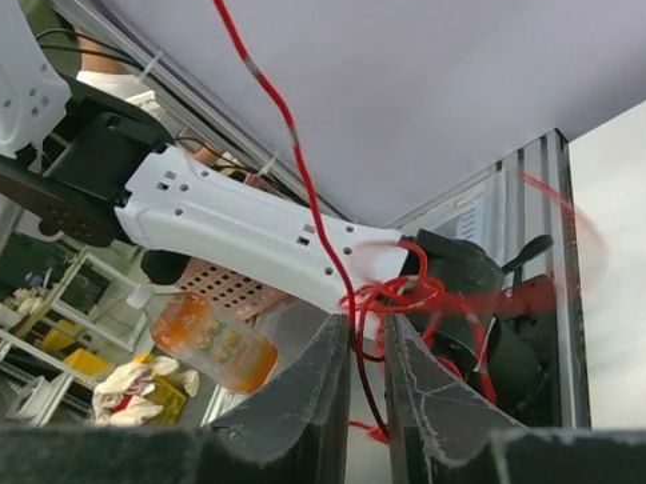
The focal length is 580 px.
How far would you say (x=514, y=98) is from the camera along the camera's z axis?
60.8cm

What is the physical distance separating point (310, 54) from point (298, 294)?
33.5 cm

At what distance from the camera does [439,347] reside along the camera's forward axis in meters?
0.349

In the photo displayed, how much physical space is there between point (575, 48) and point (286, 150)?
0.353 metres

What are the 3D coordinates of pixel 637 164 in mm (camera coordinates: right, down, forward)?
(277, -68, 486)

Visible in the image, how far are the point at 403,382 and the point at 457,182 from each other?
0.635m

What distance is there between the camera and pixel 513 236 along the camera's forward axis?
55.5 centimetres

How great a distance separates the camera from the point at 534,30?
0.552 m

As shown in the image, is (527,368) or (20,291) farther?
(20,291)

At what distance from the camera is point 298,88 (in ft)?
2.181

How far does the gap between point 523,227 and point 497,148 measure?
13.9 cm

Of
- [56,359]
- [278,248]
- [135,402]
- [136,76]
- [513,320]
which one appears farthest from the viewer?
[56,359]

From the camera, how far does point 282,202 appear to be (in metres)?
0.395

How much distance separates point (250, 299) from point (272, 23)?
42.2cm

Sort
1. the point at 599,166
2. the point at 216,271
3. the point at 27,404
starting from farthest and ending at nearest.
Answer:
the point at 27,404
the point at 216,271
the point at 599,166

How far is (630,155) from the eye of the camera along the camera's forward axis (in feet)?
1.640

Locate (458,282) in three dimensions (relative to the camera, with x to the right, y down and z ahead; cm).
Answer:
(8.7, 2.6, 36.1)

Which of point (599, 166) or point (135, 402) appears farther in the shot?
point (135, 402)

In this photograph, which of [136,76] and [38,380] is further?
[38,380]

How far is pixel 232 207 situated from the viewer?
0.391 metres

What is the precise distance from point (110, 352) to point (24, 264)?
35.77 inches

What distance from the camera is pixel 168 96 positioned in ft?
2.236

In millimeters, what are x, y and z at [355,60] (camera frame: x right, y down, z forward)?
(37, -195, 625)
